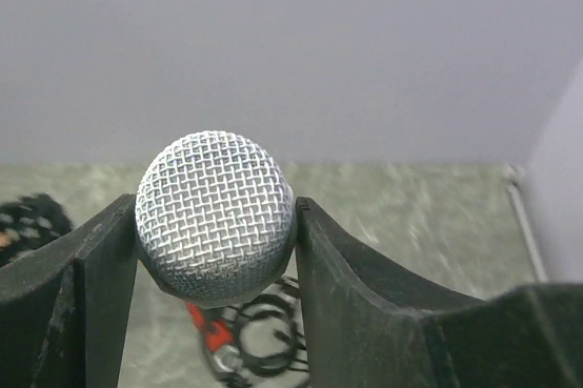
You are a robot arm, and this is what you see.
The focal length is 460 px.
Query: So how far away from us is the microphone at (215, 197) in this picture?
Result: 12.5 cm
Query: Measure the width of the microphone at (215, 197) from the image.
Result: 4.5 cm
